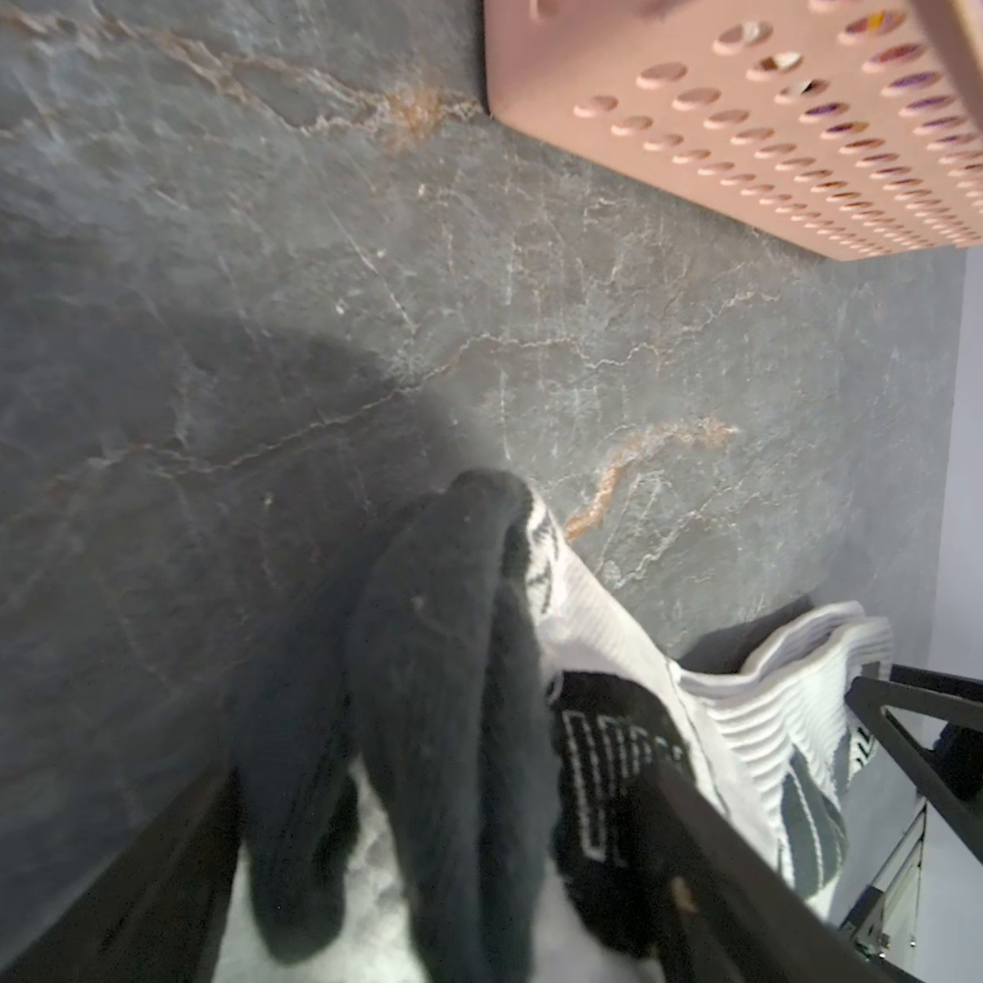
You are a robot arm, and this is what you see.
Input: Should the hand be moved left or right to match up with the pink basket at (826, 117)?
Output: right
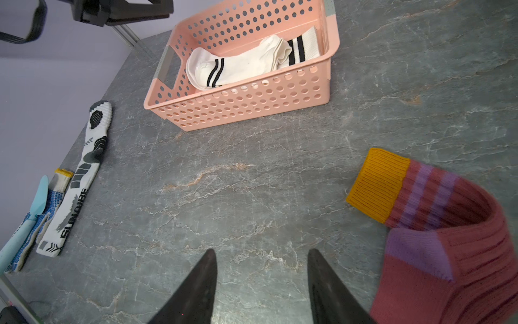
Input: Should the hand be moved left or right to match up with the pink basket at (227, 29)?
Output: left
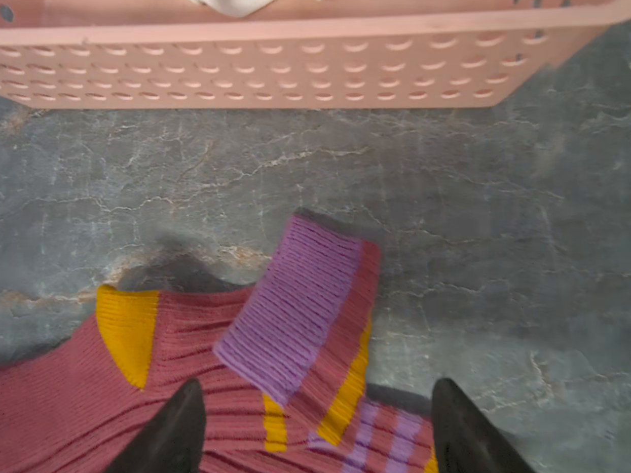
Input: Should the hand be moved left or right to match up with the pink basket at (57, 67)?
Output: left
